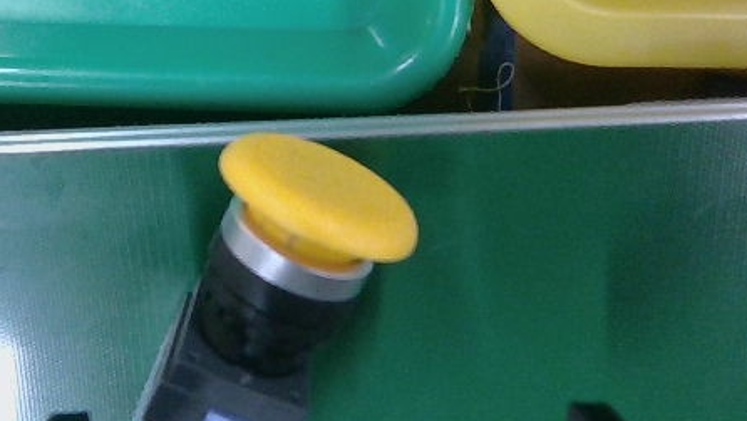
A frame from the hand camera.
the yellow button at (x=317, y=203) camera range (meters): 0.14
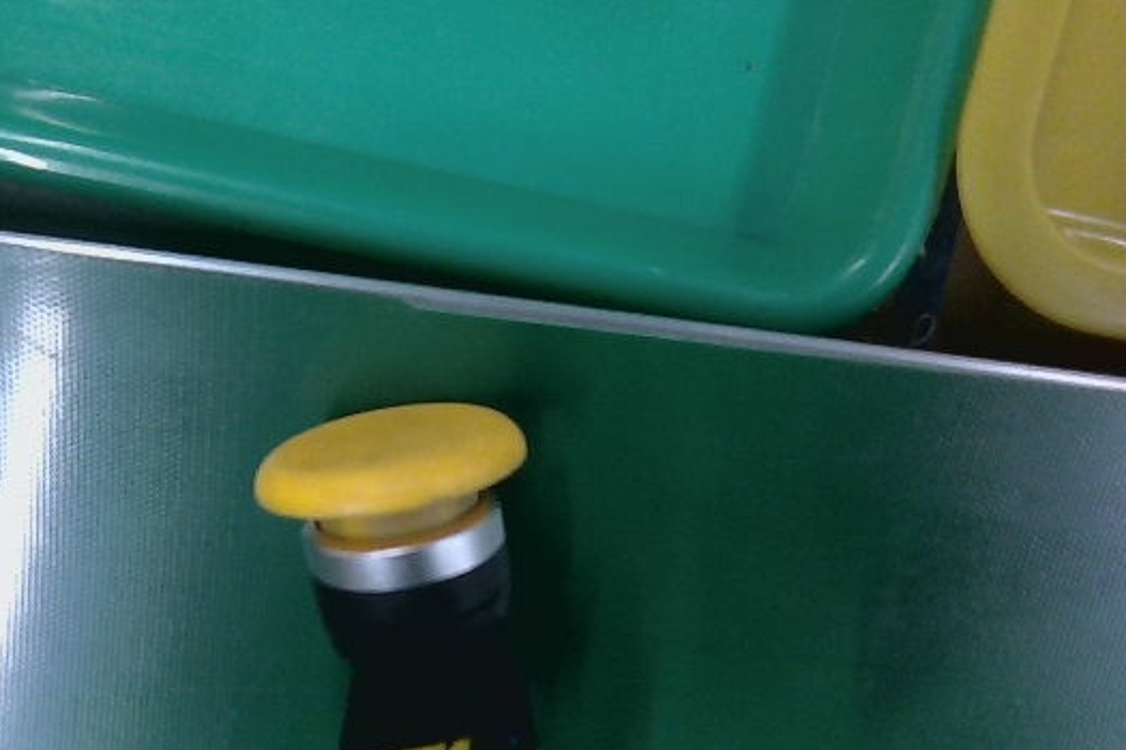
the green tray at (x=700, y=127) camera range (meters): 0.22
